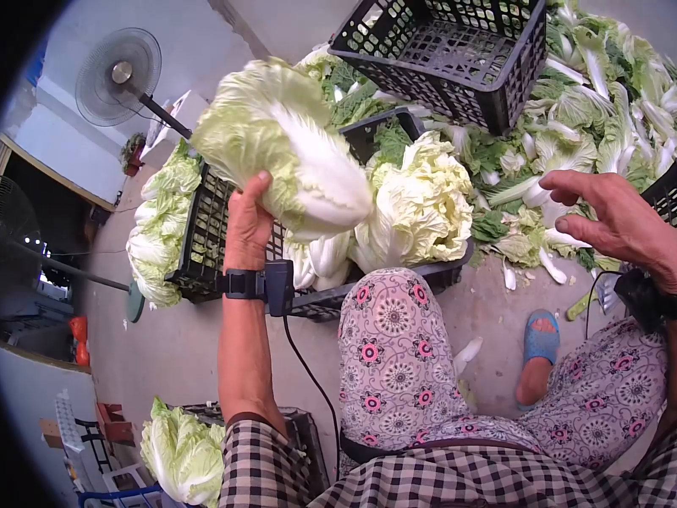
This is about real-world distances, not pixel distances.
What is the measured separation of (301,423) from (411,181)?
0.651 m

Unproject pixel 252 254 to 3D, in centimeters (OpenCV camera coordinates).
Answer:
(-10.9, 0.0, 31.6)

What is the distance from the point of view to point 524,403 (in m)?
0.376

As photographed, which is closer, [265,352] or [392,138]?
[265,352]

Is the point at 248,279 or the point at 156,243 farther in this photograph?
the point at 156,243

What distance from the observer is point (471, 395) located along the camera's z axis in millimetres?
492

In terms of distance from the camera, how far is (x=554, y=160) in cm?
41.0

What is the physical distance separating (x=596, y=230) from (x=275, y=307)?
0.349 metres

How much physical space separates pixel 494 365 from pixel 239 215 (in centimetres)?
60.1

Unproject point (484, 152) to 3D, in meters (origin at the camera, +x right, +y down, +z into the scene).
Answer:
(0.338, -0.247, 0.515)

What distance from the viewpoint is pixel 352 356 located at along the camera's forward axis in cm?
31.3

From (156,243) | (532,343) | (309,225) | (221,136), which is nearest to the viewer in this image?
(221,136)

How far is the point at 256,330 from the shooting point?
0.296 meters

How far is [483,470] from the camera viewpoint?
16.7cm

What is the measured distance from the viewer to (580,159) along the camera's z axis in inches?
15.24

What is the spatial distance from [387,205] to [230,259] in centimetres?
21.8

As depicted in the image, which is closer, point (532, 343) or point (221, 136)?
point (221, 136)

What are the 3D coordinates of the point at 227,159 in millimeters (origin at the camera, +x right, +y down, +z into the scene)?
(-141, -115, 286)

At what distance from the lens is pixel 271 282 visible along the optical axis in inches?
12.14

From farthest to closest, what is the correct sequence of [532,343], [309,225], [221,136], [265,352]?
[532,343] > [309,225] > [265,352] > [221,136]

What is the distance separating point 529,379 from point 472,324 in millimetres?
198

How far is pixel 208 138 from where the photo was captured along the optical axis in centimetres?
26.5

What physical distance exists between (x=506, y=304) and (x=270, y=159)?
1.887ft
